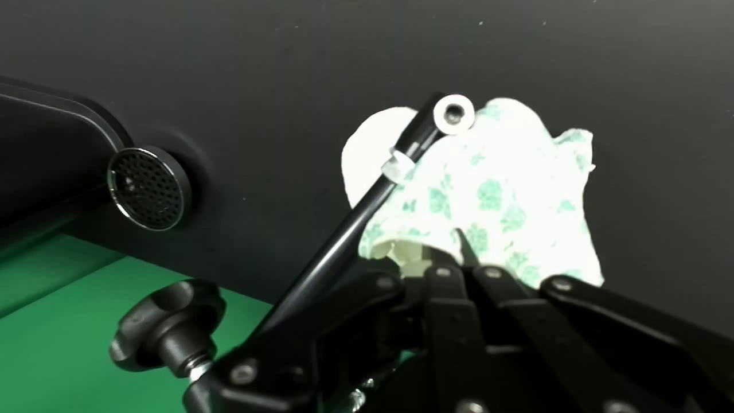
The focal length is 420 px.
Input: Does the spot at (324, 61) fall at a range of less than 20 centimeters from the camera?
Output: no
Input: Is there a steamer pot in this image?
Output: no
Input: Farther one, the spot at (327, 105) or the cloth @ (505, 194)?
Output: the spot at (327, 105)
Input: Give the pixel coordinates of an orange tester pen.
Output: not in the image
